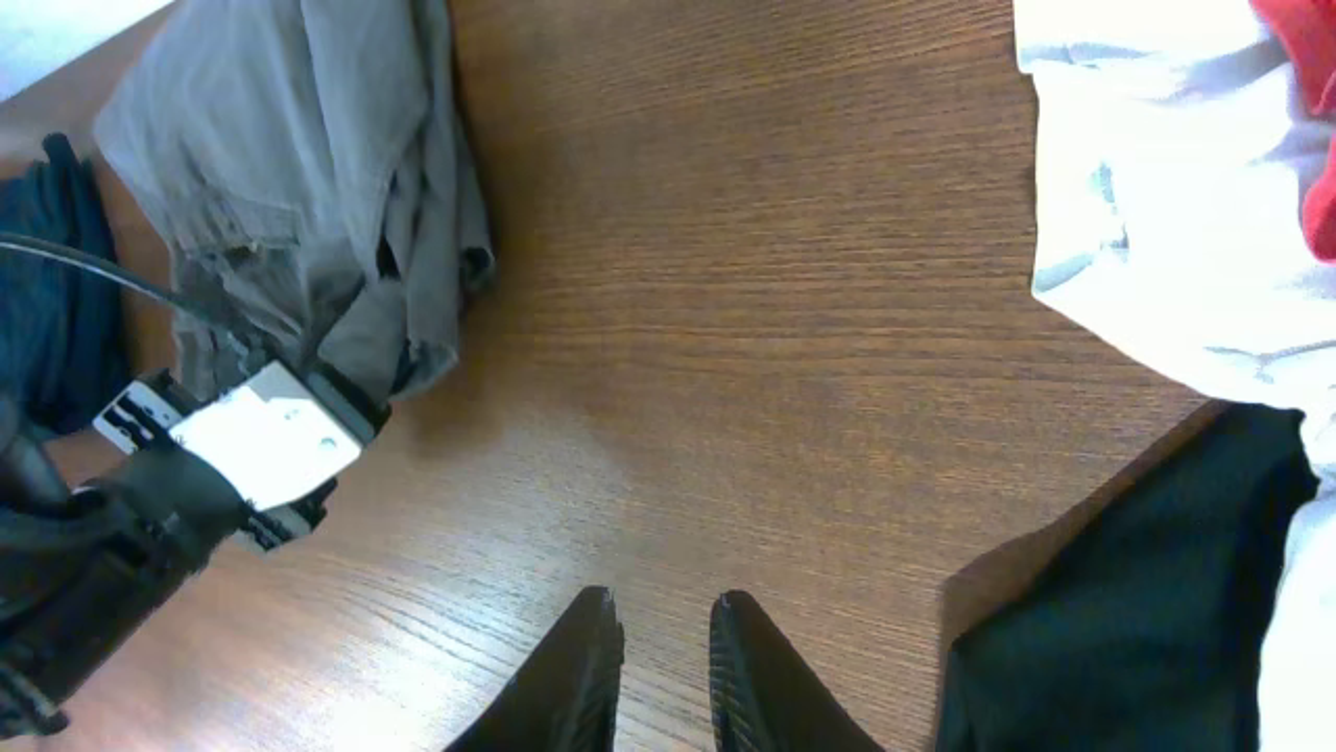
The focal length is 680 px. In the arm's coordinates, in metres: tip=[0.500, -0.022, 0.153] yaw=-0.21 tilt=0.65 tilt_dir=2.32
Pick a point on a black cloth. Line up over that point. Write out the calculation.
Black cloth: at (1111, 665)
Spot straight below the gripper: (915, 447)
Error right in the image: about 0.059 m
Error up in the image: about -0.055 m
Image right, in the arm's axes = (cos(yaw), sin(yaw)) = (cos(-0.21), sin(-0.21)) = (0.978, -0.208)
Image up, in the arm's axes = (-sin(yaw), cos(yaw)) = (0.208, 0.978)
Move = error right * image right + error up * image up = 0.059 * (0.978, -0.208) + (-0.055) * (0.208, 0.978) = (0.046, -0.066) m
New position = tip + move = (0.500, -0.022) + (0.046, -0.066) = (0.546, -0.088) m
Length of the move = sqrt(0.046^2 + (-0.066)^2) = 0.080 m
Lined up before moving (within 0.02 m)? 0.080 >= 0.02, so no
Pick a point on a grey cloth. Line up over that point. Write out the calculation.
Grey cloth: at (299, 63)
Spot straight below the gripper: (915, 447)
Error right in the image: about -0.276 m
Error up in the image: about 0.164 m
Image right, in the arm's axes = (cos(yaw), sin(yaw)) = (cos(-0.21), sin(-0.21)) = (0.978, -0.208)
Image up, in the arm's axes = (-sin(yaw), cos(yaw)) = (0.208, 0.978)
Move = error right * image right + error up * image up = -0.276 * (0.978, -0.208) + 0.164 * (0.208, 0.978) = (-0.236, 0.218) m
New position = tip + move = (0.500, -0.022) + (-0.236, 0.218) = (0.264, 0.196) m
Length of the move = sqrt((-0.236)^2 + 0.218^2) = 0.321 m
Lined up before moving (within 0.02 m)? 0.321 >= 0.02, so no
